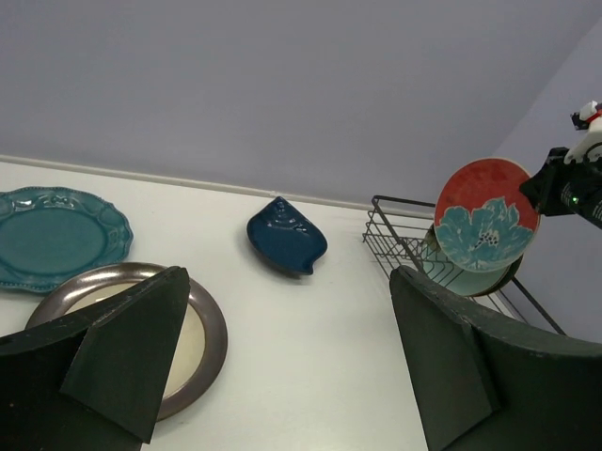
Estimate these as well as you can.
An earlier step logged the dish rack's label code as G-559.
how far is the spot at <255, 238> from the spot at <231, 56> in real life
around 320 mm
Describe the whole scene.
Several dishes are on a white table against a plain grey wall, including a teal one with a decorative edge, a silver-rimmed one and a small dark blue one. On the right, a red plate with a pale teal flower is at a dark wire rack, next to part of another gripper. Two dark gripper fingers reach in from the bottom of the view.
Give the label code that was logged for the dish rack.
G-559
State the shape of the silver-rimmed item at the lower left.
Round
How far off is the red-and-teal floral plate at <488, 214> from whoever took this picture?
around 619 mm
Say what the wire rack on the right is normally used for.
Holding or drying dishes
In three-dimensional space, how far apart are the red-and-teal floral plate at <488, 214> and the spot at <69, 434>?
around 657 mm
